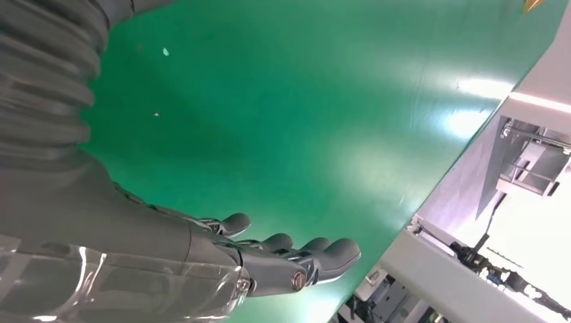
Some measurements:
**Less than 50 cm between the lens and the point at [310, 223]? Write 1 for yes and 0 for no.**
1

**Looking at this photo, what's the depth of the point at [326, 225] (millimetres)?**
Around 407 mm

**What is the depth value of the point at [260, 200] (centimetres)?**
Around 29.9 cm

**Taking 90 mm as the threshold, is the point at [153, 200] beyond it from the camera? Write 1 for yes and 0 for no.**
1

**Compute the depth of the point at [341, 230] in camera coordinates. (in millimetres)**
Around 443 mm

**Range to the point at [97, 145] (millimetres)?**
Around 180 mm

